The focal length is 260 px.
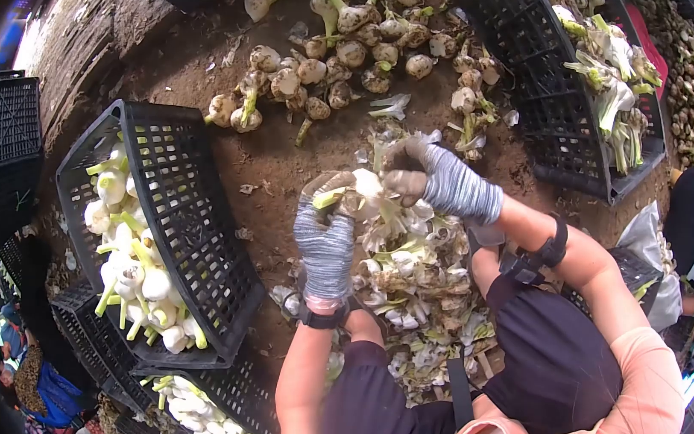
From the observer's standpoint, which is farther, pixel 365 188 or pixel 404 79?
pixel 404 79

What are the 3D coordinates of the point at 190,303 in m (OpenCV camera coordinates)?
(-0.225, 0.123, 0.313)

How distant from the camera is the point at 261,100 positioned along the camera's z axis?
1.488 ft

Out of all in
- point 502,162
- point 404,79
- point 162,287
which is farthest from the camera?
point 502,162

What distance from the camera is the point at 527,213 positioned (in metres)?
0.241

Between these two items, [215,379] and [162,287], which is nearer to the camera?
[162,287]

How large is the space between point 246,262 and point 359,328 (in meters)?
0.270

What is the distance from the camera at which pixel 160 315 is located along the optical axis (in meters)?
0.298

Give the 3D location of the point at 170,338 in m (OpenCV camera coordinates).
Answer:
(-0.299, 0.201, 0.331)

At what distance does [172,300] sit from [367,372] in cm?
32.5

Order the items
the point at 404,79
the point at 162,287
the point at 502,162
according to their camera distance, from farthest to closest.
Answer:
the point at 502,162 > the point at 404,79 > the point at 162,287

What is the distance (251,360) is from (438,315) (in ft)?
1.619

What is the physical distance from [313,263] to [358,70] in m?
0.369

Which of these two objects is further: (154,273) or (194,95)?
(194,95)

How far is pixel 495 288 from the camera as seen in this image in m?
0.373

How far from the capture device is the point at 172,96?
448mm

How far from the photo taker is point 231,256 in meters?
0.485

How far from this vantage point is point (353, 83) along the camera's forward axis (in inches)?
17.06

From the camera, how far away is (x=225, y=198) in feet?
1.619

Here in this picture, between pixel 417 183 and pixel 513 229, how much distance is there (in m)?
0.118

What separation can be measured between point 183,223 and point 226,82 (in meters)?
0.294

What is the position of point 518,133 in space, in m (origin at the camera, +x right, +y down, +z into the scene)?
(0.357, -0.177, 0.444)

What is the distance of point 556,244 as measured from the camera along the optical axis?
23.7 centimetres
